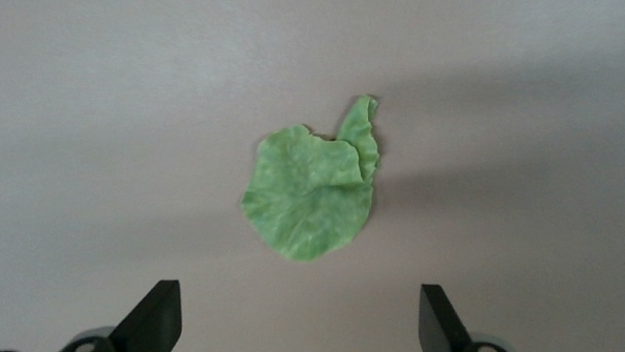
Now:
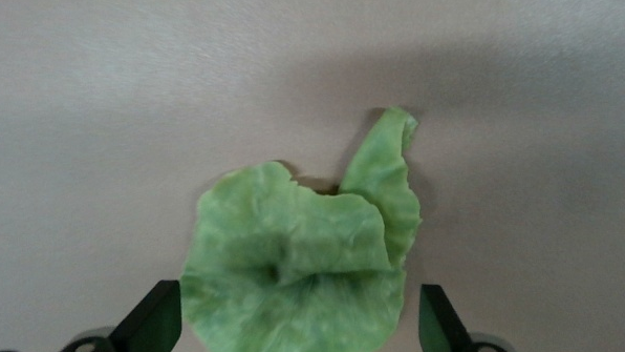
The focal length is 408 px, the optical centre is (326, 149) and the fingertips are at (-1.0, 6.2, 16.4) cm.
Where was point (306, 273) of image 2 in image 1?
[316, 186]
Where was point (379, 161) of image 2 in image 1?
[356, 123]
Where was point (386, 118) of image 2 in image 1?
[360, 100]
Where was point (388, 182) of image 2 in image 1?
[361, 134]
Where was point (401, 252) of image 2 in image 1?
[368, 173]
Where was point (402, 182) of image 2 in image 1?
[368, 134]
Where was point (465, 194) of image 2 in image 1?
[405, 143]
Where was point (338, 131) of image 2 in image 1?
[334, 108]
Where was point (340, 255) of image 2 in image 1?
[335, 175]
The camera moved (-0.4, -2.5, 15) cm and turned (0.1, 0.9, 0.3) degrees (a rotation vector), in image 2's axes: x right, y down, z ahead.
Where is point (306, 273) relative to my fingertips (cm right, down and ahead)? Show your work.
In image 1: (316, 186)
Lens distortion: small
Without the rotation = (316, 186) rotated by (-0.1, -0.9, -0.3) degrees = (310, 187)
Shift in y = 187 − 273 = -86 px
Pixels from centre = 187 − 149 = 38 px
Depth = (focal length × move down − pixels from centre × move ahead) / shift = (408 × (-2.5) − 38 × 15) / (-86) = (-1020 − 570) / (-86) = -1590 / (-86) = 18.5 cm
Right of the camera = (x − centre x) × depth / focal length = (306 − 326) × 18.5 / 408 = -0.9 cm
Down from the camera = (y − centre y) × depth / focal length = (273 − 149) × 18.5 / 408 = 5.6 cm
Offset = (right, down, depth) − fingertips = (-0.9, 5.6, 18.5) − (-1.0, 6.2, 16.4) = (0.1, -0.6, 2.1) cm
Would closing now pinch that exact spot? no
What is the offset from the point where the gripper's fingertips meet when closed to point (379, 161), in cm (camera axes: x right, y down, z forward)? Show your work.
In image 1: (356, 123)
Lens distortion: small
Without the rotation = (356, 123) rotated by (-0.1, -0.9, -0.3) degrees = (349, 124)
Shift in y = 124 − 161 = -37 px
Pixels from centre = 124 − 149 = -25 px
Depth = (focal length × move down − pixels from centre × move ahead) / shift = (408 × (-2.5) − (-25) × 15) / (-37) = (-1020 − (-375)) / (-37) = -645 / (-37) = 17.4 cm
Right of the camera = (x − centre x) × depth / focal length = (379 − 326) × 17.4 / 408 = 2.3 cm
Down from the camera = (y − centre y) × depth / focal length = (161 − 149) × 17.4 / 408 = 0.5 cm
Offset = (right, down, depth) − fingertips = (2.3, 0.5, 17.4) − (-1.0, 6.2, 16.4) = (3.3, -5.7, 1.0) cm
Would closing now pinch that exact spot? no
